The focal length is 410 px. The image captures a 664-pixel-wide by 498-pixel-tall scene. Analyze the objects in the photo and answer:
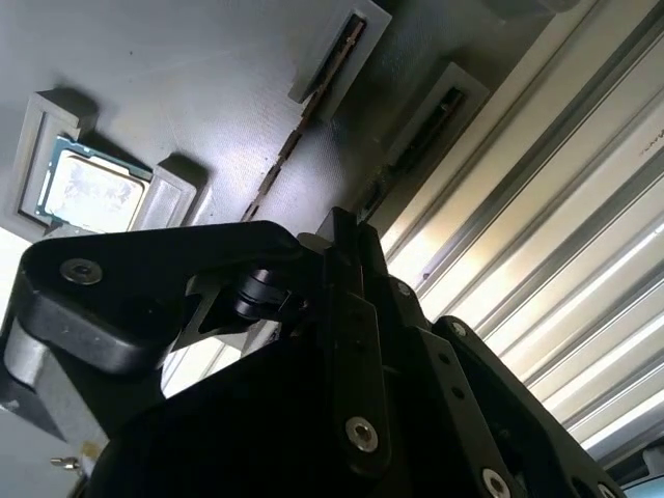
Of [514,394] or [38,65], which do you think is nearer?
[514,394]

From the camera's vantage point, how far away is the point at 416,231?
0.575 feet

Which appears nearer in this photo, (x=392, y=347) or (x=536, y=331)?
(x=392, y=347)

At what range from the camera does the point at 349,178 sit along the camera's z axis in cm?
15.9

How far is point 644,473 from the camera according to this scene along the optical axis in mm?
213

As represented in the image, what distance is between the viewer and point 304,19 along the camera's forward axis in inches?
5.30

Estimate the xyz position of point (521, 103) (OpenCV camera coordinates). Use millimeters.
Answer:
(69, -53, 149)

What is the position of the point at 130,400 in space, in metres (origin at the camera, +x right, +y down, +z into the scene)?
(-0.033, 0.025, 0.067)

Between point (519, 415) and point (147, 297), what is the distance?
0.264 feet

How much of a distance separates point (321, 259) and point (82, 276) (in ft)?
0.192

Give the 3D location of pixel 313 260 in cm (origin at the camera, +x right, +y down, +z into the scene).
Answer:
(-0.5, 0.4, 11.3)

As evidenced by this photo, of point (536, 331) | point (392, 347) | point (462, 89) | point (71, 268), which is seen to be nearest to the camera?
point (71, 268)

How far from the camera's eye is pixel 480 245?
17.6cm

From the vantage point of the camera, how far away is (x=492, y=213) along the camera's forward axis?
169 mm

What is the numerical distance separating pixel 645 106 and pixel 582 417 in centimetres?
16.1

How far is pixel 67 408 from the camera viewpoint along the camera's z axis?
6.5 centimetres

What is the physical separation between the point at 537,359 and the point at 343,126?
0.149 meters

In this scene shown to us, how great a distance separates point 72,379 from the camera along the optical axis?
0.212ft

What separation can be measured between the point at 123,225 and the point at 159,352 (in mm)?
117

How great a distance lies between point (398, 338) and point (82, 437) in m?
0.065

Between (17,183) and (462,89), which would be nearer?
(462,89)

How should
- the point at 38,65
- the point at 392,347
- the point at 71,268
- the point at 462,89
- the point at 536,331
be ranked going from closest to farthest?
the point at 71,268, the point at 392,347, the point at 462,89, the point at 38,65, the point at 536,331

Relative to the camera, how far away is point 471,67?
0.456 feet
